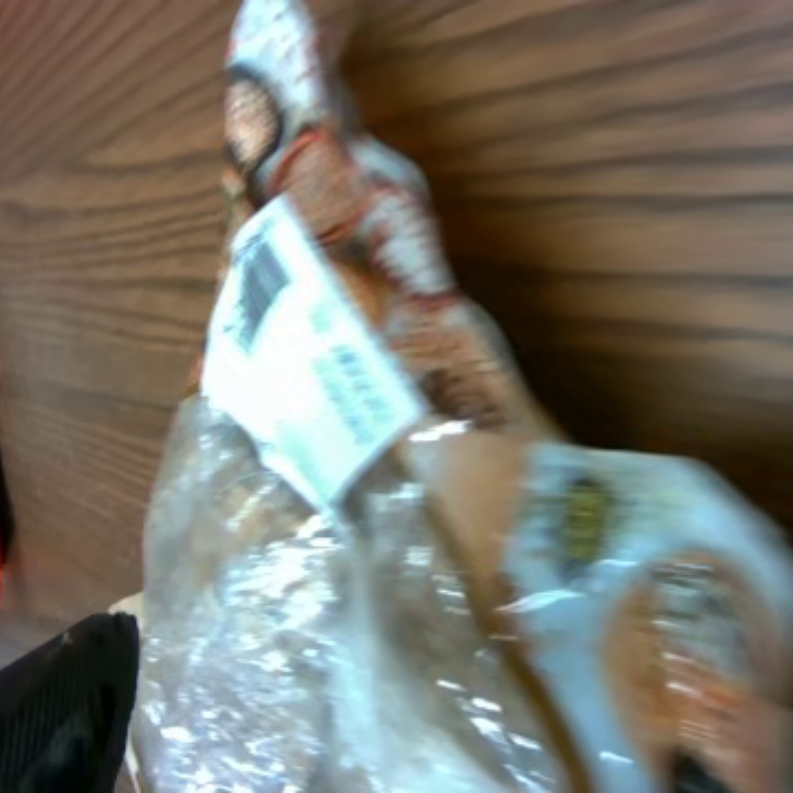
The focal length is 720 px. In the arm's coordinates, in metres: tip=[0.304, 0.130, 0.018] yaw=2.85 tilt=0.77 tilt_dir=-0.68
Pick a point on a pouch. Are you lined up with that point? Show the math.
Pouch: at (426, 529)
Going straight down, the gripper lands at: (417, 656)
Error right in the image ≈ 0.003 m
Error up in the image ≈ 0.019 m
Image right, in the arm's axes = (cos(yaw), sin(yaw)) = (cos(2.85), sin(2.85)) = (-0.958, 0.287)
Image up, in the arm's axes = (-sin(yaw), cos(yaw)) = (-0.287, -0.958)
Move = error right × image right + error up × image up = 0.003 × (-0.958, 0.287) + 0.019 × (-0.287, -0.958) = (-0.008, -0.017) m
New position = tip + move = (0.304, 0.130) + (-0.008, -0.017) = (0.296, 0.113) m
Distance to move = √((-0.008)² + (-0.017)²) = 0.019 m
Lined up (within 0.02 m)? 0.019 < 0.02, so yes
